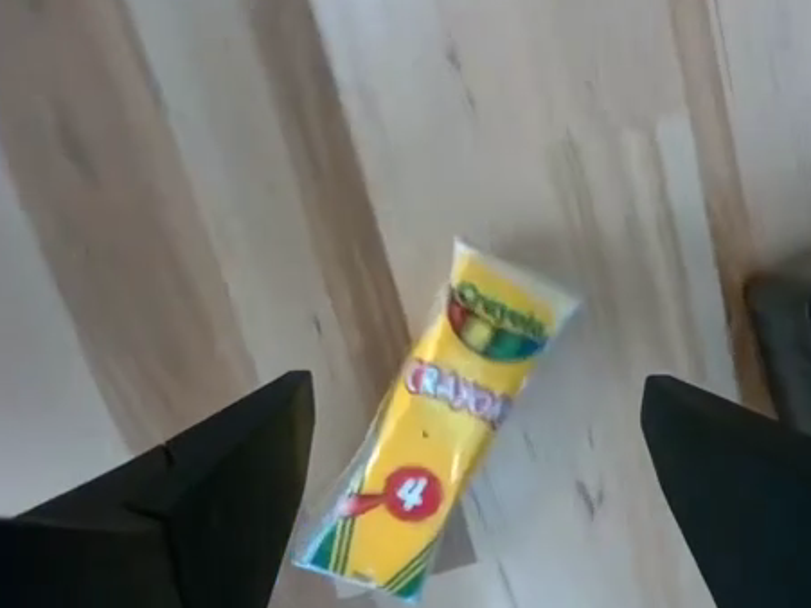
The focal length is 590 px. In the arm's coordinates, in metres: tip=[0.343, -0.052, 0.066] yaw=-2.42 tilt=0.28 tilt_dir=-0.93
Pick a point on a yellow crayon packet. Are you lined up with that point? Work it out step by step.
Yellow crayon packet: pixel (432, 421)
Spot straight below the gripper: (465, 379)
Offset right in the picture ≈ -0.008 m
Offset up in the picture ≈ -0.010 m
Picture right, in the arm's axes = (cos(yaw), sin(yaw)) = (cos(-2.42), sin(-2.42)) = (-0.751, -0.661)
Picture up, in the arm's axes = (-sin(yaw), cos(yaw)) = (0.661, -0.751)
Move = offset right * picture right + offset up * picture up = -0.008 * (-0.751, -0.661) + (-0.010) * (0.661, -0.751) = (-0.001, 0.013) m
Target = tip + move = (0.343, -0.052) + (-0.001, 0.013) = (0.342, -0.039) m
Distance to move = sqrt((-0.001)^2 + 0.013^2) = 0.013 m
Lined up (within 0.02 m)? 0.013 < 0.02, so yes
